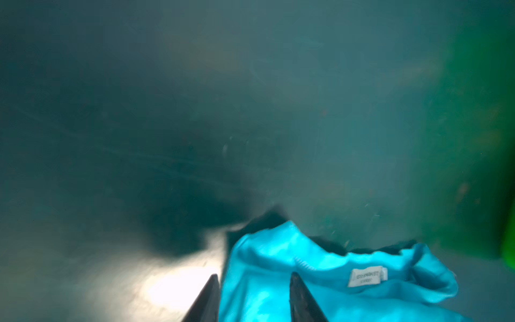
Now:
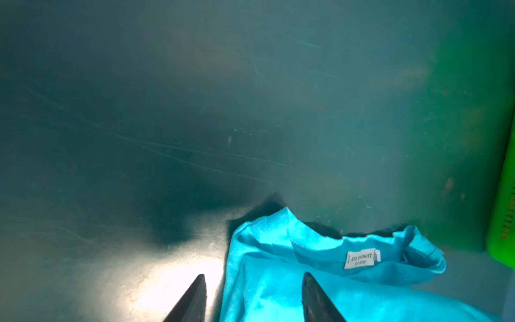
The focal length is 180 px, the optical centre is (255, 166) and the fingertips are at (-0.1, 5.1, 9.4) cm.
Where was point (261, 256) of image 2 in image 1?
[260, 272]
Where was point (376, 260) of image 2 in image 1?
[382, 278]
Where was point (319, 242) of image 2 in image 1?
[323, 259]
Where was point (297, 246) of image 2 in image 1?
[299, 262]
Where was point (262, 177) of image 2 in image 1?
[261, 187]
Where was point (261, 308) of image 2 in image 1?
out of view
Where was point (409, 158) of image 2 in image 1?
[421, 163]
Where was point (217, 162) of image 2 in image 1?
[212, 172]
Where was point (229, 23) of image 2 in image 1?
[224, 22]
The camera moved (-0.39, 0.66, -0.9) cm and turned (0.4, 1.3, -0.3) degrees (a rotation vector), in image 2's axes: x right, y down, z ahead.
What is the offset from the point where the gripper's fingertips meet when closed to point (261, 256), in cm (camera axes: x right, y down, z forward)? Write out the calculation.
Match in image 1: (260, 272)
Lens distortion: small
With the camera's turn undone = (260, 272) rotated by (-0.4, -1.3, 0.3) degrees = (255, 274)
Shift in y = 274 - 256 = 18 px
Pixels from centre = 274 - 166 = 108 px
Depth = (focal length * move down - pixels from centre * move ahead) / shift = (180 * 0.66 - 108 * (-0.9)) / 18 = (118.8 - (-97.2)) / 18 = 216 / 18 = 12.0 cm
Right of the camera ≈ 0.4 cm
Down from the camera ≈ 5.6 cm
From the fingertips = (right, down, depth) - fingertips = (0.4, 5.6, 12.0) - (-0.1, 5.1, 9.4) = (0.5, 0.5, 2.6) cm
Is that point where the fingertips would close? no
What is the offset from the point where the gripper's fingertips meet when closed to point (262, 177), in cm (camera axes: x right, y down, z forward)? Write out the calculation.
Match in image 1: (261, 187)
Lens distortion: small, but non-square pixels can throw off triangulation
Depth ≈ 12.7 cm
Right of the camera = (x - centre x) * depth / focal length = (262 - 255) * 12.7 / 180 = 0.5 cm
Down from the camera = (y - centre y) * depth / focal length = (177 - 166) * 12.7 / 180 = 0.8 cm
From the fingertips = (right, down, depth) - fingertips = (0.5, 0.8, 12.7) - (-0.1, 5.1, 9.4) = (0.6, -4.3, 3.3) cm
Is that point where the fingertips would close? no
